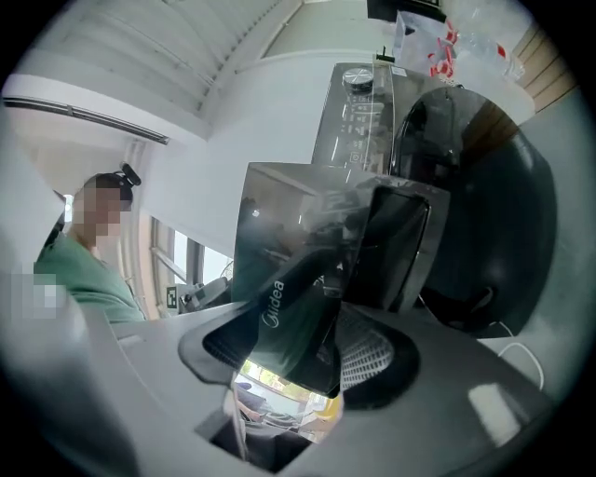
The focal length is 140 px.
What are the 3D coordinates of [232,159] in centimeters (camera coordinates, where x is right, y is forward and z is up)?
(-60.7, 118.7, 70.4)

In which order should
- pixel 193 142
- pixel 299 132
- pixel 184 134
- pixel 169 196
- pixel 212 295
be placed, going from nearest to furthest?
pixel 212 295, pixel 299 132, pixel 184 134, pixel 193 142, pixel 169 196

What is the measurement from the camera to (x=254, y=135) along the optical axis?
109.8 centimetres

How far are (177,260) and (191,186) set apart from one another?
4.892ft

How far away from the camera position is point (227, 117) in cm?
118.8

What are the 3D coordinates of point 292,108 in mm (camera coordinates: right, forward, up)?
(-27, 972, 1073)

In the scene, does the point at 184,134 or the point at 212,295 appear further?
the point at 184,134

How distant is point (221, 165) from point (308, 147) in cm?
88.7

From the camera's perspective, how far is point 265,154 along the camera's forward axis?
1.077 m

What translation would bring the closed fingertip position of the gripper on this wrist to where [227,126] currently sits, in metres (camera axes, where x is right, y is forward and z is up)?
(-0.716, 1.083, 1.190)

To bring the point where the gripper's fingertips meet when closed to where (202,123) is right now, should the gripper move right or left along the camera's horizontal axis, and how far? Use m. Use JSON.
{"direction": "left", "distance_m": 1.027}

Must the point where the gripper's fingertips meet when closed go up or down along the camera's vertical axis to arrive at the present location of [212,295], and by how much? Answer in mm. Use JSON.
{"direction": "down", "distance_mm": 61}

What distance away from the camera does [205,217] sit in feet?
4.407

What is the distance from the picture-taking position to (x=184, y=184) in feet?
4.741

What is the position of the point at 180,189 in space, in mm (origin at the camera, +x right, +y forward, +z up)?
(-1508, 1485, 573)

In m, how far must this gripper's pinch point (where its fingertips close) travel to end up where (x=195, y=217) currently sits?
1.743

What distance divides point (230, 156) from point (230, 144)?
12.8 cm

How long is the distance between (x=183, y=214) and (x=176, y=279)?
1.456 m

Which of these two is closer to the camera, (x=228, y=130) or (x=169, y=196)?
(x=228, y=130)

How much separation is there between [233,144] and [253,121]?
0.298m

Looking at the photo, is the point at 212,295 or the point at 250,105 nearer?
the point at 212,295

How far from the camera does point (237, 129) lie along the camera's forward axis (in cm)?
115.1

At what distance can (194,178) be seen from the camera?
1.378 meters

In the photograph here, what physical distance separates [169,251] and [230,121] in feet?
8.233

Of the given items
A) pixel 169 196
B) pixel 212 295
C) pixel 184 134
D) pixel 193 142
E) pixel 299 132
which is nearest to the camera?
pixel 212 295

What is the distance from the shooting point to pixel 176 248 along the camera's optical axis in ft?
6.594

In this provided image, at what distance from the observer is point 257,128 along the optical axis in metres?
1.086
